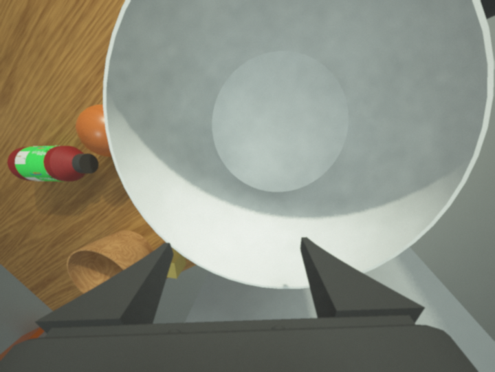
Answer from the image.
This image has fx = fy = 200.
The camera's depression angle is 66 degrees.
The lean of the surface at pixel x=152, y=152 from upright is 2 degrees.
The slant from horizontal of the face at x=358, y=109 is 70 degrees.
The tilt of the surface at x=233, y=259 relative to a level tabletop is 89 degrees.
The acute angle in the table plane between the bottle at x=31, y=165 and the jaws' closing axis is 0 degrees.
